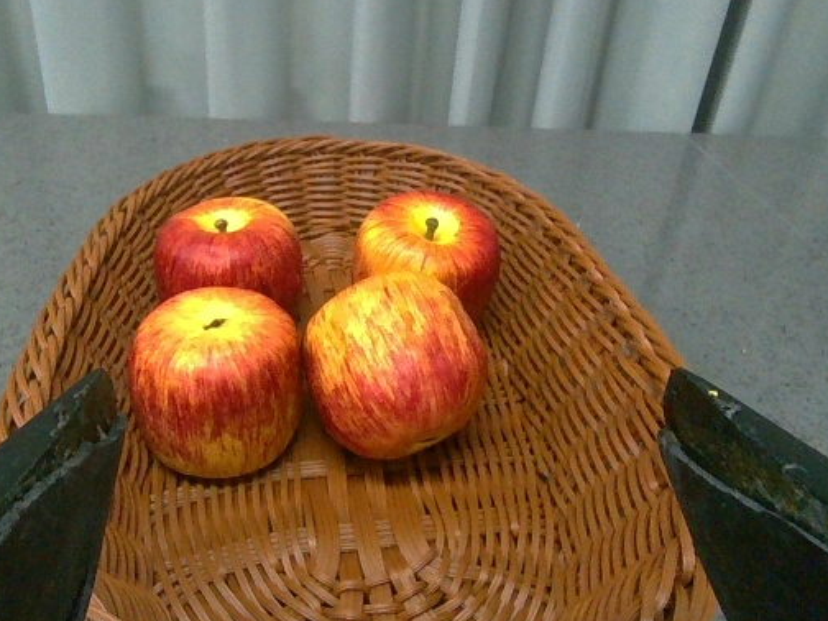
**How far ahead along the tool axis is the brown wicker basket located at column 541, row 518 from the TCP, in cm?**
8.1 cm

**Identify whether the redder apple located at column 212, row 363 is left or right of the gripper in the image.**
left

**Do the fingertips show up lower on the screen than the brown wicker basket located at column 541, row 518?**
no

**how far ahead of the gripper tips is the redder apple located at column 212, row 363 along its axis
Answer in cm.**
9.9 cm

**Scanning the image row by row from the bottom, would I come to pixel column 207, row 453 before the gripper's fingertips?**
yes

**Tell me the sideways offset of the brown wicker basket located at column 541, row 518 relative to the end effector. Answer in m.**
0.073 m to the right

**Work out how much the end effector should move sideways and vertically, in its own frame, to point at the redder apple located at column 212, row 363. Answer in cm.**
4.6 cm to the left, 8.2 cm down

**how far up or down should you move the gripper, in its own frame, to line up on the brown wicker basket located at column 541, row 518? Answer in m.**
0.141 m down

